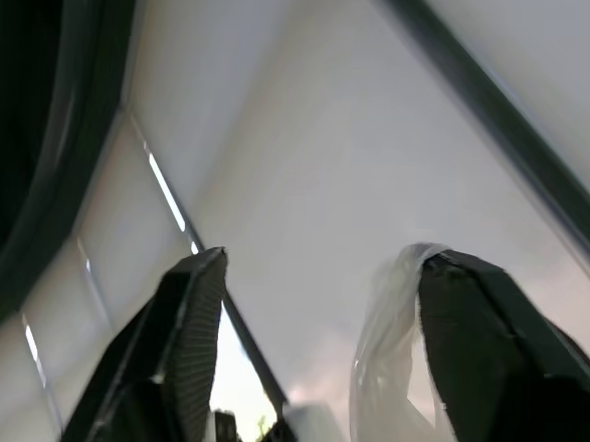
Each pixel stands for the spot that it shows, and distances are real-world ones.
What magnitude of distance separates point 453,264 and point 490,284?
11 mm

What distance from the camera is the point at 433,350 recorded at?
9.2 centimetres

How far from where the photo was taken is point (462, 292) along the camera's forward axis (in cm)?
8.0

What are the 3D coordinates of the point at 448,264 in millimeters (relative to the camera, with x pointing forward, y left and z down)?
(88, -34, 10)

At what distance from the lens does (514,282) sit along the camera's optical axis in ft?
0.25

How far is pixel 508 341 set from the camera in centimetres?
6.7

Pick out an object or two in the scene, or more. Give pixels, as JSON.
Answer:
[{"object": "bag", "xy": [387, 354]}]

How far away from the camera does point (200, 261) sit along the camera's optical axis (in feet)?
0.29

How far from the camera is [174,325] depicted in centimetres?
6.8

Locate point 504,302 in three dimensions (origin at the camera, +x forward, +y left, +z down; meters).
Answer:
(0.072, -0.038, 0.015)

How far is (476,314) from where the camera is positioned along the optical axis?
0.07 metres

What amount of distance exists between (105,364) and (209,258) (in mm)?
32

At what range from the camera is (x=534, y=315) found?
0.07 meters
